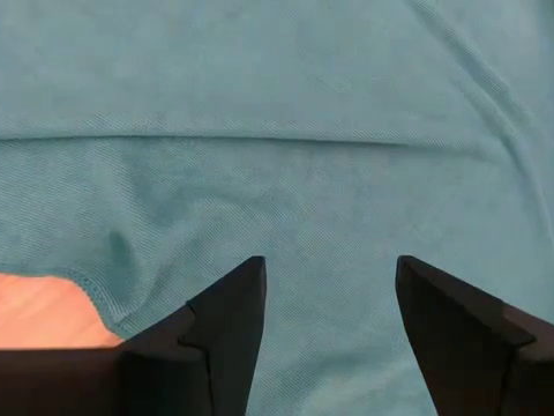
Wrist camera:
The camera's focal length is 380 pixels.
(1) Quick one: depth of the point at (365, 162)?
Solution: 0.231m
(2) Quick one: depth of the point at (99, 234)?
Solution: 0.189m
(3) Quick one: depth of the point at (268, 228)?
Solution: 0.212m
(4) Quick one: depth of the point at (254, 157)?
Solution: 0.213m
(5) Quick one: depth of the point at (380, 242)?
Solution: 0.230m
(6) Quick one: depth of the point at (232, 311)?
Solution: 0.072m
